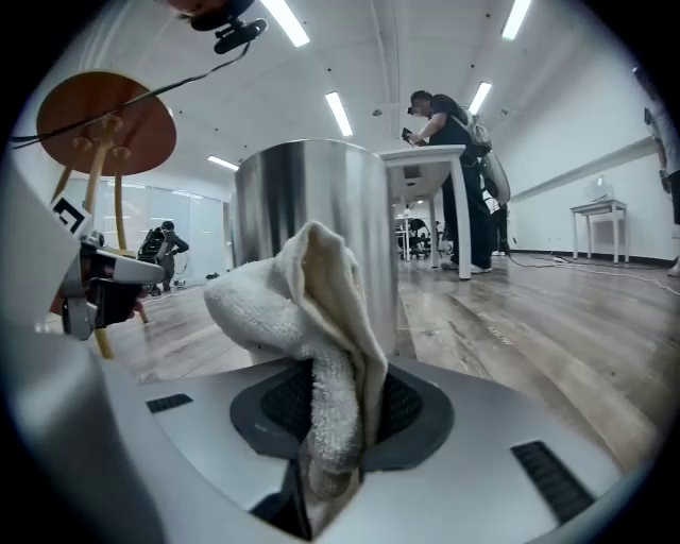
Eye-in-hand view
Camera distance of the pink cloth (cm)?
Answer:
This image doesn't seem to have a pink cloth in it.
Is the camera more than 10 cm away from the towel? Reply YES or NO.
Answer:
NO.
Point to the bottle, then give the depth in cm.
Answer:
I don't see a bottle.
